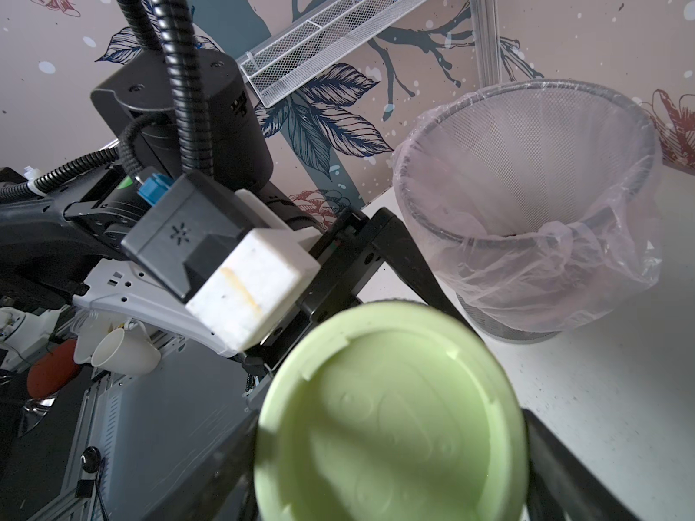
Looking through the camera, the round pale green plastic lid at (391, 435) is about 0.089 m away.
